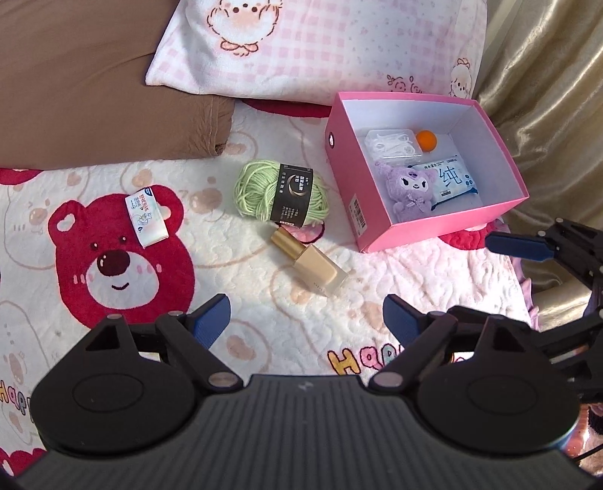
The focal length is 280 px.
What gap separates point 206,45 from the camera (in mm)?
288

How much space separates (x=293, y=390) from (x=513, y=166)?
1.578ft

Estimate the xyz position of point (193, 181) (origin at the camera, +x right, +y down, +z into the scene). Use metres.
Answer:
(-0.159, -0.074, 0.382)

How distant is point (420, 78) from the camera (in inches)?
17.13

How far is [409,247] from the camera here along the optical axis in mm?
395

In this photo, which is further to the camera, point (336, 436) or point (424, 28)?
point (424, 28)

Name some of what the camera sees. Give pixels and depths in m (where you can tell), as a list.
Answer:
- foundation bottle [311, 262]: 0.344 m
- green yarn ball [281, 194]: 0.327 m
- pink hair tie [313, 230]
- bed blanket [234, 264]: 0.352 m
- pink box [371, 230]: 0.328 m
- wipes pack [452, 181]: 0.424 m

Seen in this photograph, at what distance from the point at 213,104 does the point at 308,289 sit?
0.290m

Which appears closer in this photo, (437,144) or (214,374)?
(214,374)

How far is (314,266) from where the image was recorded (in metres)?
0.343

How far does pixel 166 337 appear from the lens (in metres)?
0.077

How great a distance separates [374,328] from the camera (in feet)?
1.127

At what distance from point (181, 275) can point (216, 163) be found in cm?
17.2

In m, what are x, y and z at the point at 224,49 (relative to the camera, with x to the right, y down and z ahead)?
(-0.101, -0.234, 0.296)

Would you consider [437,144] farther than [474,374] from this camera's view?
Yes

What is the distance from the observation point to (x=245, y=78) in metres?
0.335

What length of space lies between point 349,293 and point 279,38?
357 mm

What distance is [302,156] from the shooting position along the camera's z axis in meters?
0.422
